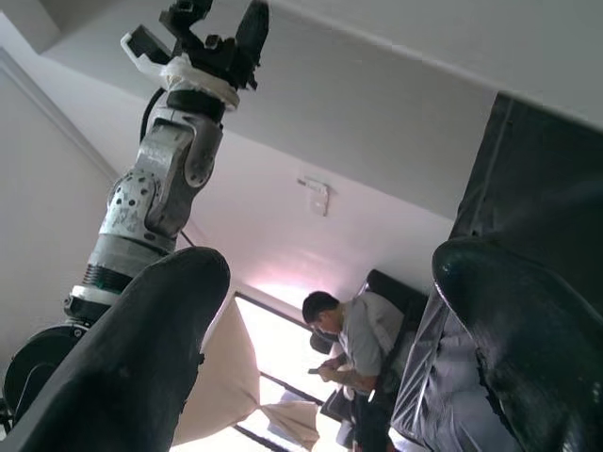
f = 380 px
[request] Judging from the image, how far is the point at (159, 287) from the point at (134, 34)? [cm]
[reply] 34.5 cm
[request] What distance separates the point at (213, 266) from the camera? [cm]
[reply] 9.5 cm
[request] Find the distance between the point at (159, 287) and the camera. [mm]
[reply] 73 mm
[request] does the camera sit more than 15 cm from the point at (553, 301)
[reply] no
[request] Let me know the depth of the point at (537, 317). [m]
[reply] 0.067 m
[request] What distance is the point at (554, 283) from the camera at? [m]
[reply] 0.070 m
